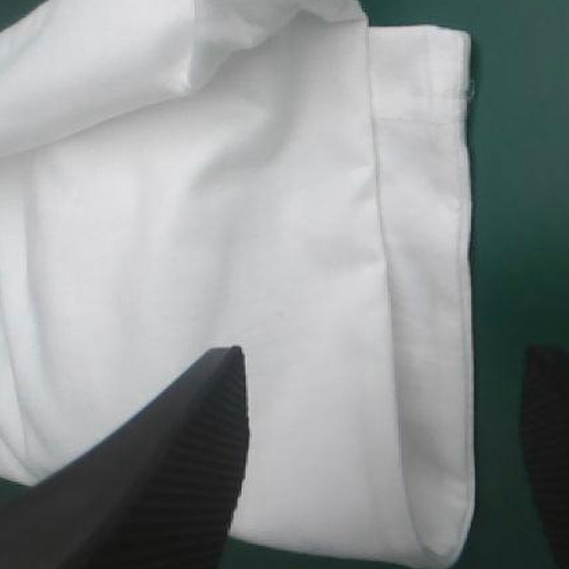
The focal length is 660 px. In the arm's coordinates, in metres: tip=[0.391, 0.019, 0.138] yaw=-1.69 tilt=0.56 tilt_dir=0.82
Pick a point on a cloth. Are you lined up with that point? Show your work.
Cloth: pixel (195, 160)
Spot straight below the gripper: (474, 335)
Error right in the picture ≈ -0.084 m
Error up in the picture ≈ 0.045 m
Picture right, in the arm's axes = (cos(yaw), sin(yaw)) = (cos(-1.69), sin(-1.69)) = (-0.119, -0.993)
Picture up, in the arm's axes = (-sin(yaw), cos(yaw)) = (0.993, -0.119)
Move = error right · picture right + error up · picture up = -0.084 · (-0.119, -0.993) + 0.045 · (0.993, -0.119) = (0.055, 0.078) m
Target = tip + move = (0.391, 0.019) + (0.055, 0.078) = (0.446, 0.097) m
Length of the move = √(0.055² + 0.078²) = 0.095 m
Lined up (within 0.02 m)? 0.095 ≥ 0.02, so no
